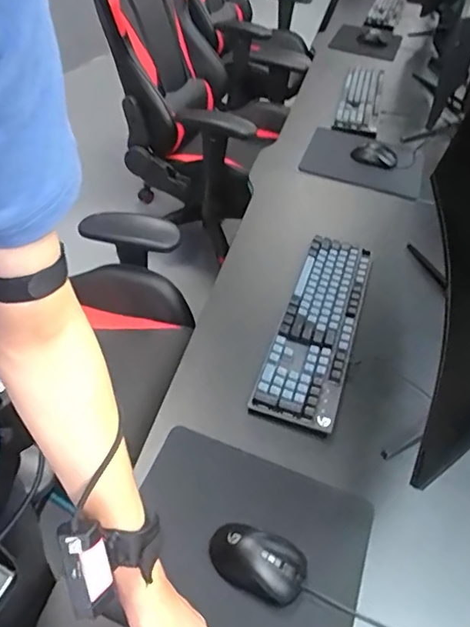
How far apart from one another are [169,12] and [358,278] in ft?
4.13

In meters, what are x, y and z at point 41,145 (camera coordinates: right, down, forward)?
(-0.112, -0.098, 0.296)

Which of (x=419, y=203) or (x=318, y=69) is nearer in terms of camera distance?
(x=419, y=203)

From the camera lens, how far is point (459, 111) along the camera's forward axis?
4.951ft

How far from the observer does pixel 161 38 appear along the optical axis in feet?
5.49

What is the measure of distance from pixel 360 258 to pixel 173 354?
0.51 m

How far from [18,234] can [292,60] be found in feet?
6.20

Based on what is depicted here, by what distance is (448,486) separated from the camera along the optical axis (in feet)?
2.40

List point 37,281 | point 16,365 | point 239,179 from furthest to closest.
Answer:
point 239,179
point 16,365
point 37,281

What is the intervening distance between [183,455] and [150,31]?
1.45 m

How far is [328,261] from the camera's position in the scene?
1010 mm

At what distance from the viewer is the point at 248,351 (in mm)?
1238

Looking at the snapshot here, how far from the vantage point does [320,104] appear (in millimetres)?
1551

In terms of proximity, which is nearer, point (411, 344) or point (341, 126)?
point (411, 344)

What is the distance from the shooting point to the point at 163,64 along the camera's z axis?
5.556 feet

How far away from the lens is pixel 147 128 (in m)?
1.64

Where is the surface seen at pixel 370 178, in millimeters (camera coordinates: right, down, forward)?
(339, -340, 1280)

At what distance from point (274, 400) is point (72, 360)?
44.4cm

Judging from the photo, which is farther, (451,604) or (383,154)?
(383,154)

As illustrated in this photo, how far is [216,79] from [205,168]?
47.1cm

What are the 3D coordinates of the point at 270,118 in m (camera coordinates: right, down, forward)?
(0.143, -0.790, 2.053)

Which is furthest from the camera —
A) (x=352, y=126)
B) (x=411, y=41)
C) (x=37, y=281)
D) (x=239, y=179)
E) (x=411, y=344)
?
(x=411, y=41)

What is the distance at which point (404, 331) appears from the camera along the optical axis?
935mm
